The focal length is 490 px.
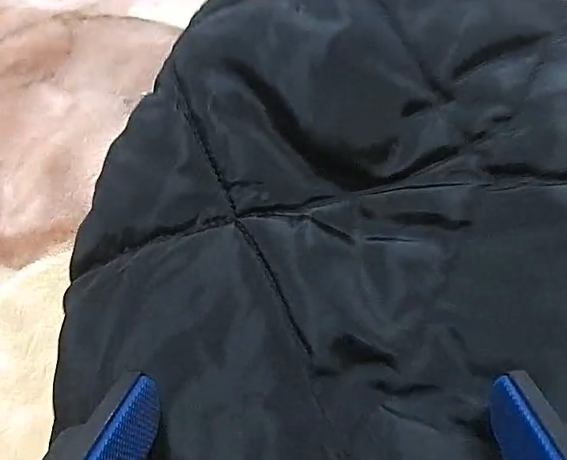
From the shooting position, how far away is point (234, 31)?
0.191 m

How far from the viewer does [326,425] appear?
13.7 cm

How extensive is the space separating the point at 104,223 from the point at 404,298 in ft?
0.350

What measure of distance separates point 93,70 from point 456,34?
0.275 meters

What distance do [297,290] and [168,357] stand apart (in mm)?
46

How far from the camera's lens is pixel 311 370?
0.472ft

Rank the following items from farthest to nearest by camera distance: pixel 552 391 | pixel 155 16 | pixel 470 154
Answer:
1. pixel 155 16
2. pixel 470 154
3. pixel 552 391

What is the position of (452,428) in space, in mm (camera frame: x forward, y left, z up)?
(127, -47, -57)

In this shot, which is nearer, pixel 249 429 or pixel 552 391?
pixel 552 391

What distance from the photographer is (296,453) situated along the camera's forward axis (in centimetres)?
13.6

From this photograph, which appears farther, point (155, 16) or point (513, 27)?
point (155, 16)

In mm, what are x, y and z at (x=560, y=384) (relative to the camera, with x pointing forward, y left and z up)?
(118, -77, -43)

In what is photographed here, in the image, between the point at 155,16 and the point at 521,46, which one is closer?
the point at 521,46

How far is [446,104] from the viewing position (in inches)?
6.91

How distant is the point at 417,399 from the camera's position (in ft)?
0.442

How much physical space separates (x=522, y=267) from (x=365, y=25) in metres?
0.113

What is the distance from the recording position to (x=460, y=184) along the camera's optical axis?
16.6 cm

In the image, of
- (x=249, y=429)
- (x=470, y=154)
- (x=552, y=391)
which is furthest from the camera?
(x=470, y=154)

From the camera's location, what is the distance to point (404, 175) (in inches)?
6.82

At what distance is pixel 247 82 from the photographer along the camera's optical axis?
183 mm

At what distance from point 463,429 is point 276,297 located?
6.9 centimetres

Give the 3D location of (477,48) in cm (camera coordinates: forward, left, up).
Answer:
(18.0, -7.7, 7.4)

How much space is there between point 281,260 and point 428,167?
0.210 feet
